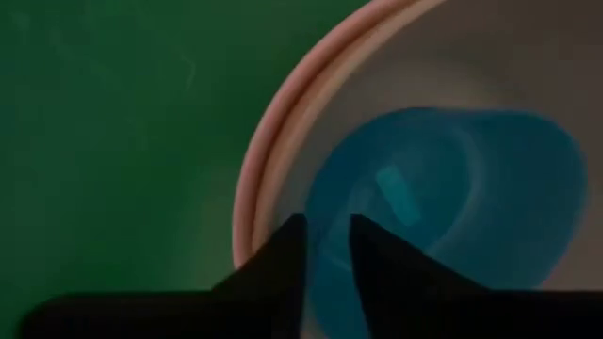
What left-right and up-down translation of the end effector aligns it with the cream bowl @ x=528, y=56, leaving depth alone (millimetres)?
82 mm right, then 58 mm up
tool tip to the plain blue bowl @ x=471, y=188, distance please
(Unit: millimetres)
80 mm
